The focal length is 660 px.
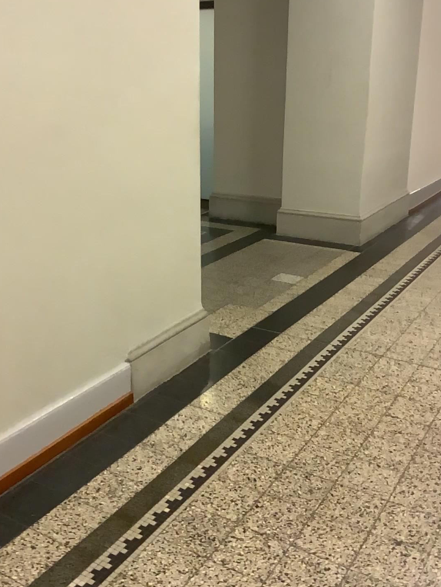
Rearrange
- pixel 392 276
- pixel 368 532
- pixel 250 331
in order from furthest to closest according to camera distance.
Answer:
pixel 392 276, pixel 250 331, pixel 368 532

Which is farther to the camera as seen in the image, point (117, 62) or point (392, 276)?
point (392, 276)

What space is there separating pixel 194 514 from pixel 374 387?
1288 mm

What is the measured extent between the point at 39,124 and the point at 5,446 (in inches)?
47.7

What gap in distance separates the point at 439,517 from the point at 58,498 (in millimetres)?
1366

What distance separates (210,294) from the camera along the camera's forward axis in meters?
4.50

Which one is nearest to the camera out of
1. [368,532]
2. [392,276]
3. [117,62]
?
[368,532]

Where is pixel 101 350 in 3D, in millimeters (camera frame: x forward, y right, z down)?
(2944, -531, 253)

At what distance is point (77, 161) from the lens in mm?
2586

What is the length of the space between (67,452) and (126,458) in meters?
0.25

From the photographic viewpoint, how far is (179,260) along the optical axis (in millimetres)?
3430

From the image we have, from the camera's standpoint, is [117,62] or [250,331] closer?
[117,62]

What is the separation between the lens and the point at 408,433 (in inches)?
113

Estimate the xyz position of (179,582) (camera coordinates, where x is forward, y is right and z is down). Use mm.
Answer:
(2071, -128, 892)

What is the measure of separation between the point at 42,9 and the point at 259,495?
1936 millimetres

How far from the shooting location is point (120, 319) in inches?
120

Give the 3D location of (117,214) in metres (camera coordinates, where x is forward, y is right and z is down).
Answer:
(2.88, -0.45, -0.35)

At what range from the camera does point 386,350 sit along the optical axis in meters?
3.71

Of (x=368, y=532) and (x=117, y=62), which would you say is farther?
(x=117, y=62)

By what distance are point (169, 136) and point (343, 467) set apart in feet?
5.57

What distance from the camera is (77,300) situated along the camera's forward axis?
2.74 metres

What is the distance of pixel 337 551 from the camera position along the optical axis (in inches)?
86.8

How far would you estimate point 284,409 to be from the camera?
10.1 ft
